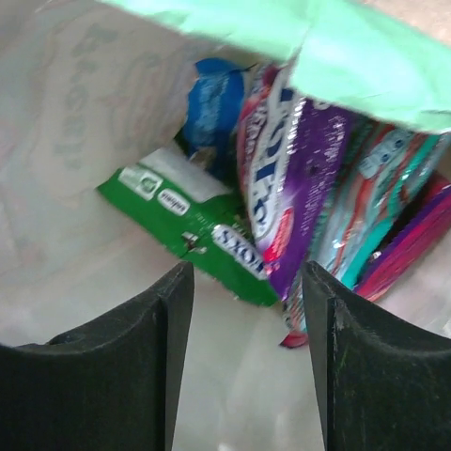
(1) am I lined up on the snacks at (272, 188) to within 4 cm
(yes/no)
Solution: yes
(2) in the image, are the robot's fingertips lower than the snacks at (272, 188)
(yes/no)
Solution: Yes.
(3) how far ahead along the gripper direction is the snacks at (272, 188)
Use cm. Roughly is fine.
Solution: The snacks at (272, 188) is 6 cm ahead.
